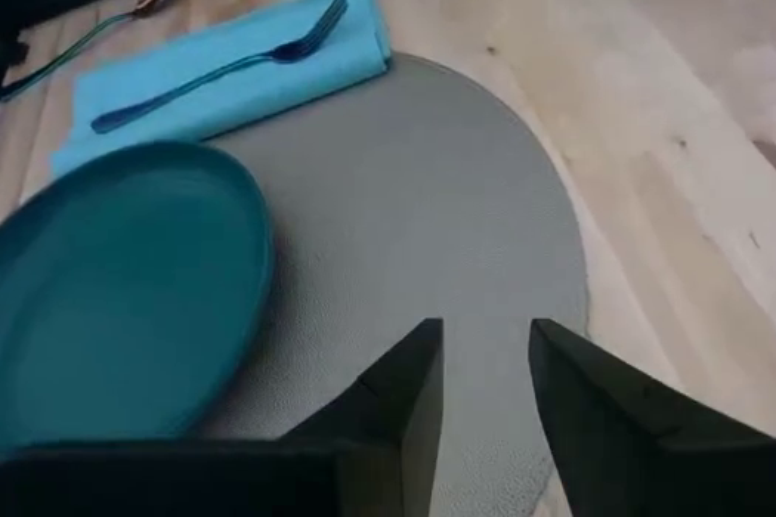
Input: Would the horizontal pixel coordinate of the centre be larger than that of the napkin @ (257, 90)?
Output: yes
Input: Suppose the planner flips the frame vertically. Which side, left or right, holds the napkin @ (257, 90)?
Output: left
